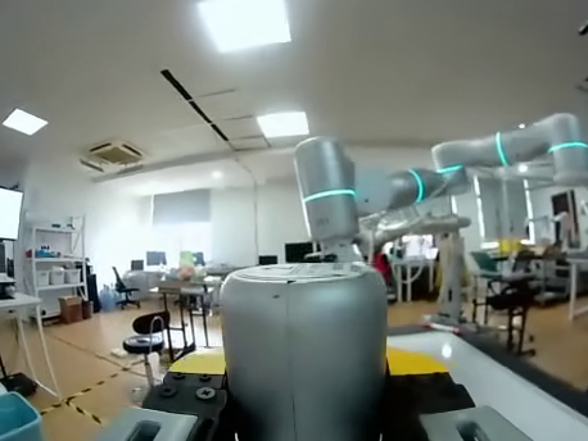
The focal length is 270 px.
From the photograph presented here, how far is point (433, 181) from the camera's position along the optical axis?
25.58 inches

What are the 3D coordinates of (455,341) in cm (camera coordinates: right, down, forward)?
(39.7, 30.0, 54.0)

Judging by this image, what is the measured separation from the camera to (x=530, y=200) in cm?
356.5

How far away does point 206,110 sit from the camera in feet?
9.389

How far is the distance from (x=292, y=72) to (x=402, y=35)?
42.07 inches

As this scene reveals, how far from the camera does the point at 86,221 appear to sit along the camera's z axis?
4036 mm

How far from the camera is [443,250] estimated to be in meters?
2.226

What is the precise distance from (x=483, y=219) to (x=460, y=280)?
278.1cm

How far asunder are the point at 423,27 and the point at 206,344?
3.585 metres

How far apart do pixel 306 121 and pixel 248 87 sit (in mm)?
992

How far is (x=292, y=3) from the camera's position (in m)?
1.433

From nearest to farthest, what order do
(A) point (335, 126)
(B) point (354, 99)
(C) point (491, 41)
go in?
(C) point (491, 41)
(B) point (354, 99)
(A) point (335, 126)

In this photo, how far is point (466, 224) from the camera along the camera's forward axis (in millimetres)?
1832

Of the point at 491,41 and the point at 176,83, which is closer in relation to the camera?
the point at 491,41

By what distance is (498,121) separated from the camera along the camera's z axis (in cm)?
282.4

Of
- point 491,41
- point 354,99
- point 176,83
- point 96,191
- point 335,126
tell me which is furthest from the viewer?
point 96,191

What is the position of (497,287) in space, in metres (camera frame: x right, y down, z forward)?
(2.118, 0.690, 2.198)

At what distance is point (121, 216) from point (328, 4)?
5.352 metres

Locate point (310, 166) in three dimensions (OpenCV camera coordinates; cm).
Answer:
(2.8, -9.8, 48.3)

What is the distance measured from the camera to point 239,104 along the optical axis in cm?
282.1

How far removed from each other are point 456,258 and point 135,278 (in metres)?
5.476

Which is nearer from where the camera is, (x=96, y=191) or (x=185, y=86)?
(x=185, y=86)
